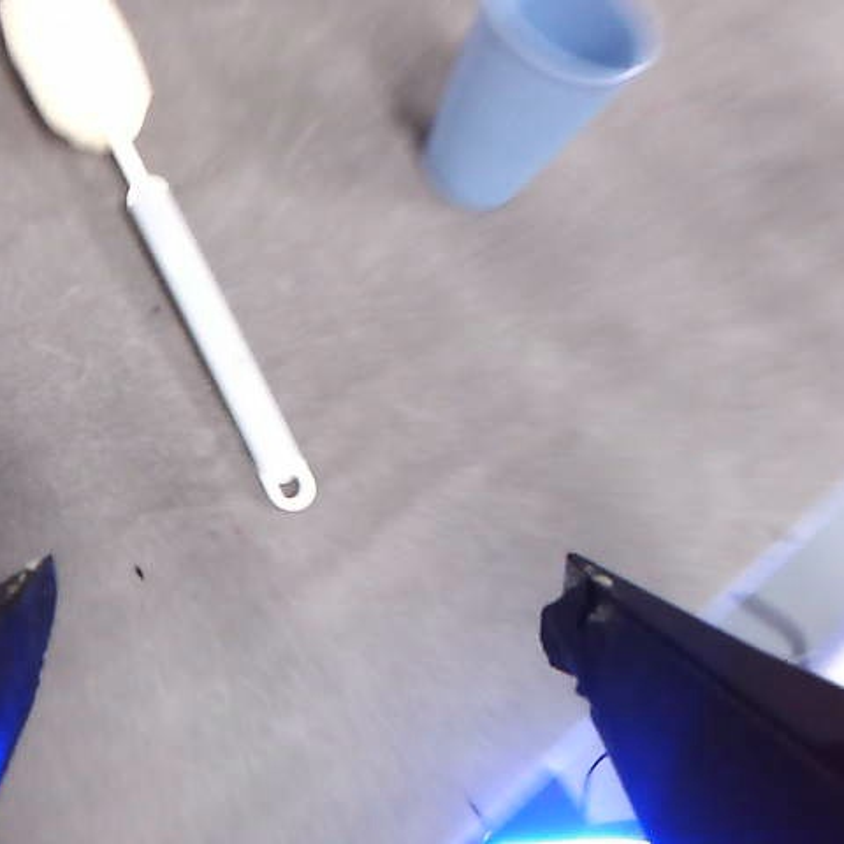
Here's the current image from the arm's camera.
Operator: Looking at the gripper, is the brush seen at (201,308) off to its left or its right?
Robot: left
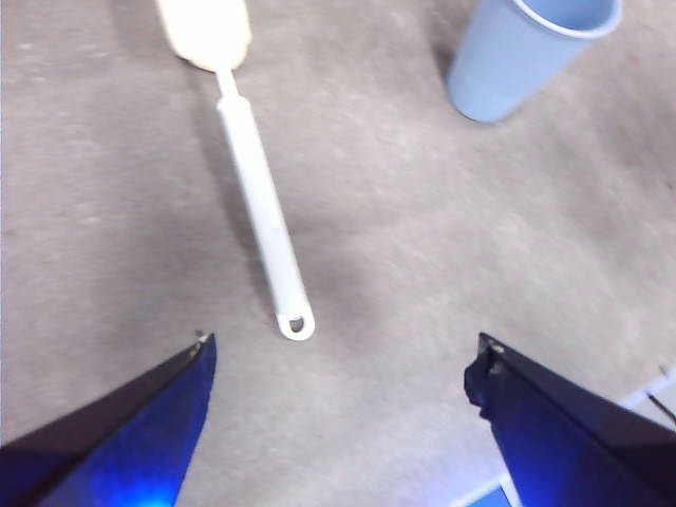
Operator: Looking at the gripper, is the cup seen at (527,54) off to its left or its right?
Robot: right
